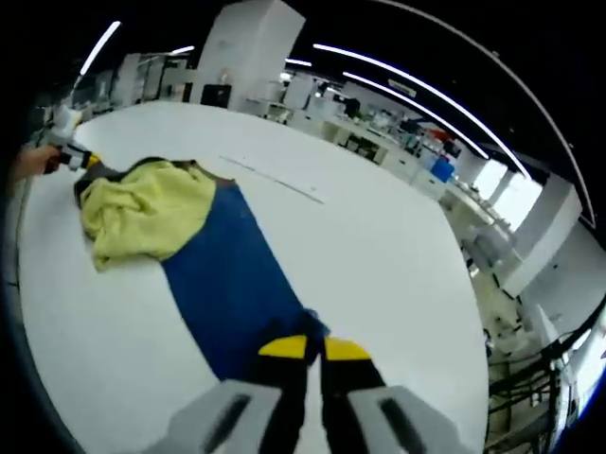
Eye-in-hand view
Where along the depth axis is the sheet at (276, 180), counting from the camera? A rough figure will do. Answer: 42cm
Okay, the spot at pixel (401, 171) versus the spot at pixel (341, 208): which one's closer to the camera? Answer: the spot at pixel (341, 208)
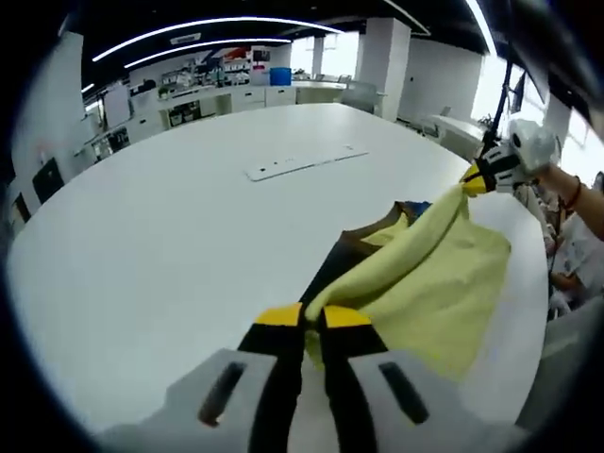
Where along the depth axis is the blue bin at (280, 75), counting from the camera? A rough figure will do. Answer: 190cm
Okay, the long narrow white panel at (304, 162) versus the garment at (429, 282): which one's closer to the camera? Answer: the garment
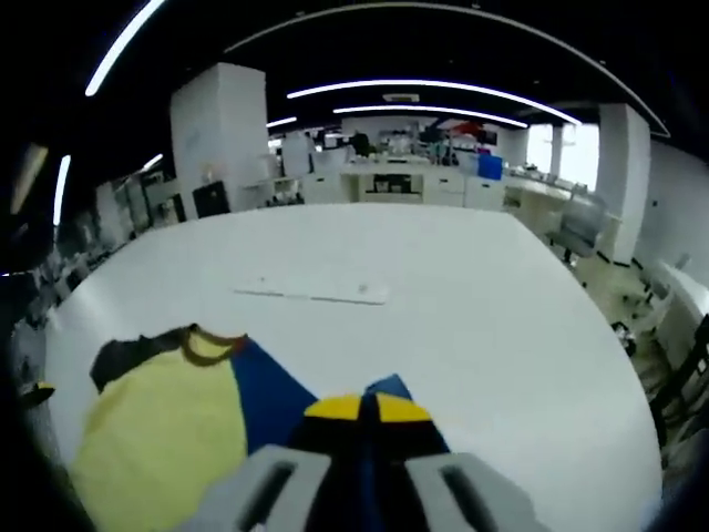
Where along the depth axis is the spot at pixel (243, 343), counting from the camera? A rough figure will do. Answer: 29cm
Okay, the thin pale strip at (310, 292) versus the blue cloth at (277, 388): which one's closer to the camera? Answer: the blue cloth
